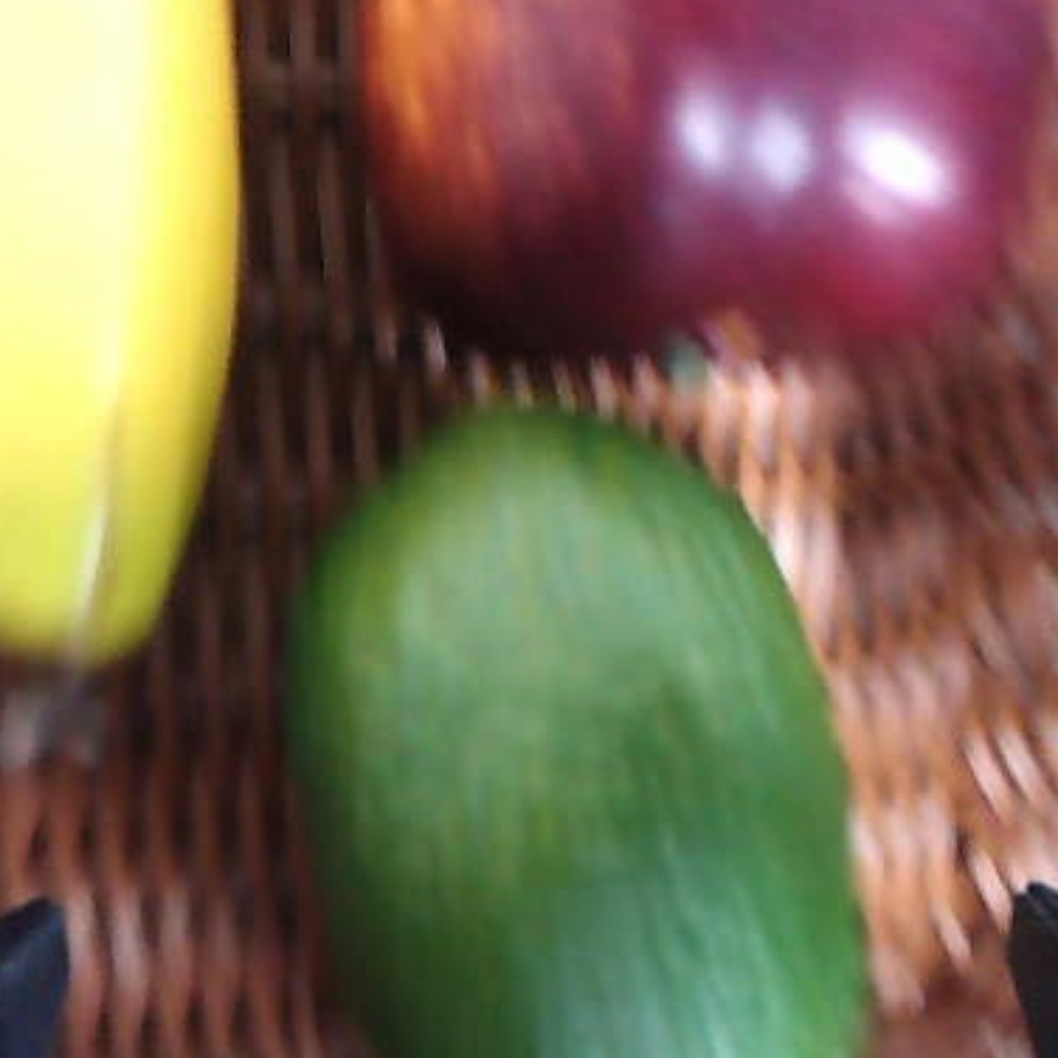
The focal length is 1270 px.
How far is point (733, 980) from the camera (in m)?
0.111
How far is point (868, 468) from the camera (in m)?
0.163
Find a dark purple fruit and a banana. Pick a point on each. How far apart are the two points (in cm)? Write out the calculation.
Dark purple fruit: at (749, 125), depth ≈ 10.1 cm
Banana: at (7, 257), depth ≈ 10.4 cm
Gap in the image plane ≈ 6.1 cm
Depth gap = 10.4 − 10.1 = 0.3 cm
Straight-line distance = √(gap in the image plane² + depth gap²) = √(6.1² + 0.3²) = 6.1 cm
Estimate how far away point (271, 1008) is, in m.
0.158
